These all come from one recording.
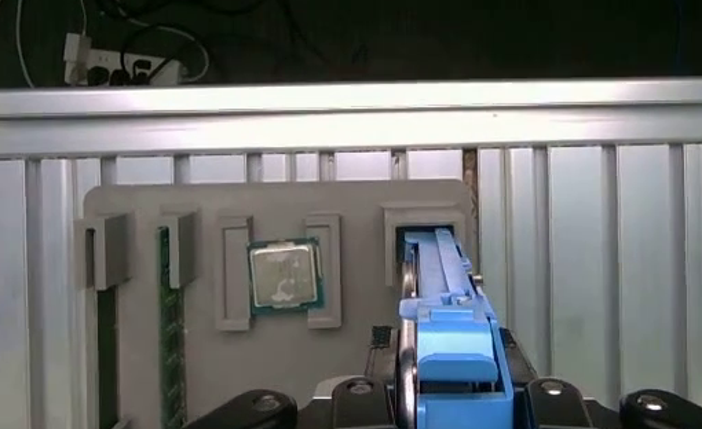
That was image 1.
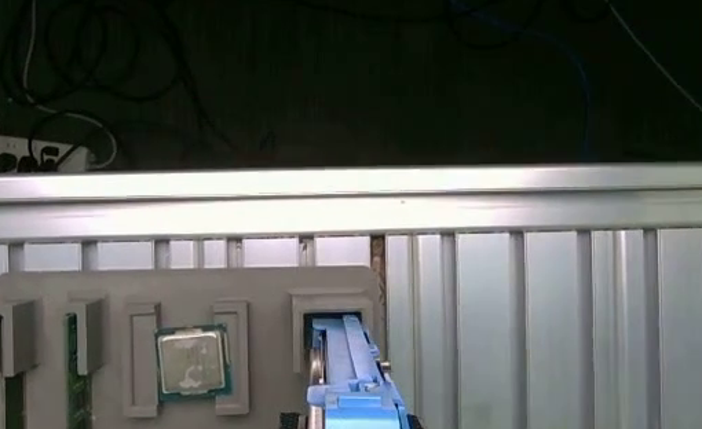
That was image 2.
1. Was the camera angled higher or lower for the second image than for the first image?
Higher
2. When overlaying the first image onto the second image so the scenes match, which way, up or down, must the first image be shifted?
Down
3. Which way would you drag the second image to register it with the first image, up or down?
Up
